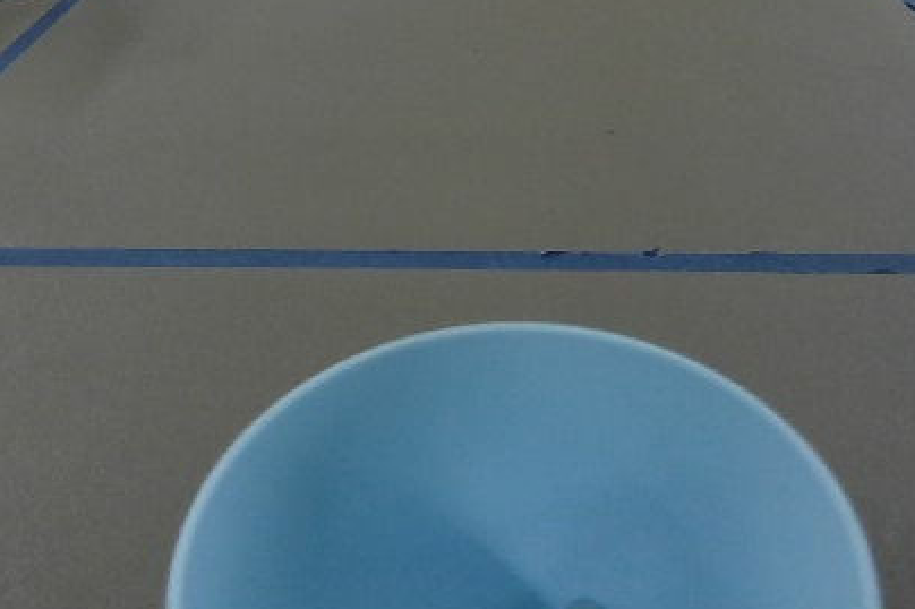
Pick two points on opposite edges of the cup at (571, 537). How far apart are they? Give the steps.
True size: about 7.7 cm
Edge pixels: (180, 537), (866, 537)
Apparent size = 866 - 180 = 686 px
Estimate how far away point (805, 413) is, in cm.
25.6
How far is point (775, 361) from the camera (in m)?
0.273
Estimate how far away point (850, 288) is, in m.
0.298
